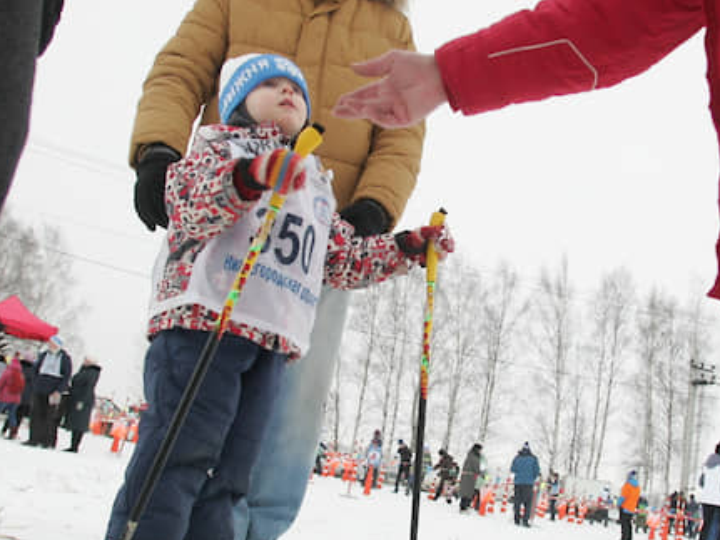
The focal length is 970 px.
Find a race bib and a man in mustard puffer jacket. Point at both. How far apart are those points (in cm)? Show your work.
Race bib: pixel (276, 263), depth ≈ 200.7 cm
Man in mustard puffer jacket: pixel (361, 159), depth ≈ 245.9 cm
Offset in the image plane ≈ 30.8 cm
Depth offset = 245.9 − 200.7 = 45.2 cm
Total distance = √(offset in the image plane² + depth offset²) = √(30.8² + 45.2²) = 54.7 cm
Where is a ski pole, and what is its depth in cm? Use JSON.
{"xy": [194, 383], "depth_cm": 170.7}
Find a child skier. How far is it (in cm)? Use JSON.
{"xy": [248, 336], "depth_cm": 190.0}
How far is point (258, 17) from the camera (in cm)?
237.8
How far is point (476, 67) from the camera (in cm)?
144.4
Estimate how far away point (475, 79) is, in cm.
144.5
